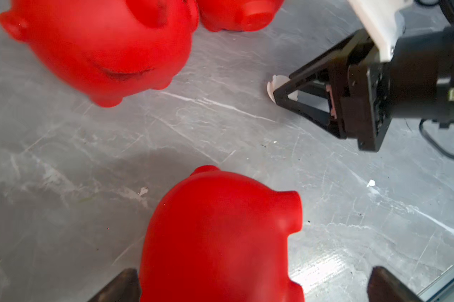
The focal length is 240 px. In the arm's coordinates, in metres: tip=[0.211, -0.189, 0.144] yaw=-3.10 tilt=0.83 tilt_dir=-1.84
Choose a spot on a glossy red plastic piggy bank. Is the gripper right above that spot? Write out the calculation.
Glossy red plastic piggy bank: pixel (222, 297)
Going straight down, the gripper lands at: (236, 268)
Offset right in the picture ≈ -0.007 m
Offset up in the picture ≈ -0.013 m
Picture right, in the arm's axes = (cos(yaw), sin(yaw)) = (cos(-3.10), sin(-3.10)) = (-0.999, -0.042)
Picture up, in the arm's axes = (-sin(yaw), cos(yaw)) = (0.042, -0.999)
Move = offset right × picture right + offset up × picture up = -0.007 × (-0.999, -0.042) + (-0.013) × (0.042, -0.999) = (0.006, 0.013) m
Goal = tip + move = (0.211, -0.189) + (0.006, 0.013) = (0.217, -0.176) m
Length of the move = √(0.006² + 0.013²) = 0.014 m
Lined up (within 0.02 m)? 0.014 < 0.02, so yes
